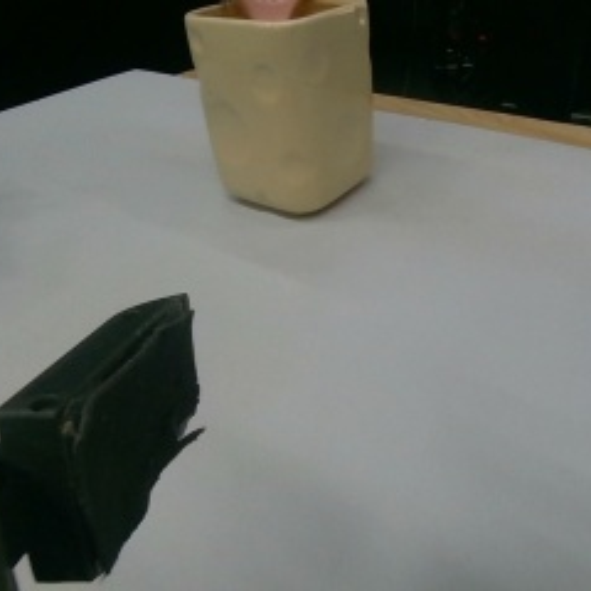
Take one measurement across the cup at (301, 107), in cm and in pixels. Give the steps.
Actual size ≈ 9.7 cm
Opposite edges: (204, 112), (369, 104)
Size in pixels = √((369 − 204)² + (112 − 104)²) = 165 px
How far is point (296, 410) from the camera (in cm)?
20.8
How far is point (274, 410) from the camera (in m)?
0.209
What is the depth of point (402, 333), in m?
0.240
